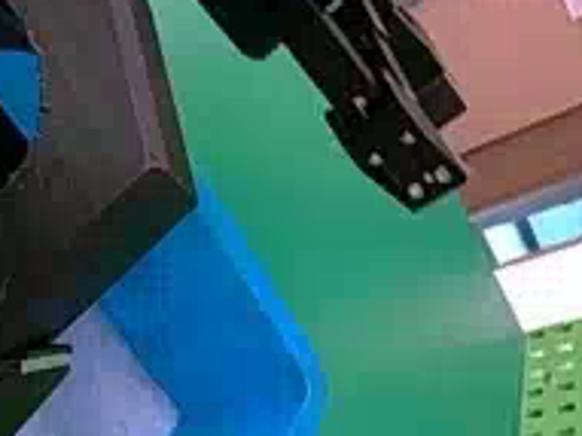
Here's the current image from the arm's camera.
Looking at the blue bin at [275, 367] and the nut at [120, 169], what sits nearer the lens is the nut.
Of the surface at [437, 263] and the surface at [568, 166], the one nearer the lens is the surface at [437, 263].
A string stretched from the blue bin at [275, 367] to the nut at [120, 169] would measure 26 cm.
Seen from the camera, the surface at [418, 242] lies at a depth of 87 cm.
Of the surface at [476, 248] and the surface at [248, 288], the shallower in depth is the surface at [248, 288].
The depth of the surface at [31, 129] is 33 cm.
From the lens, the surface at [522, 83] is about 212 cm away.
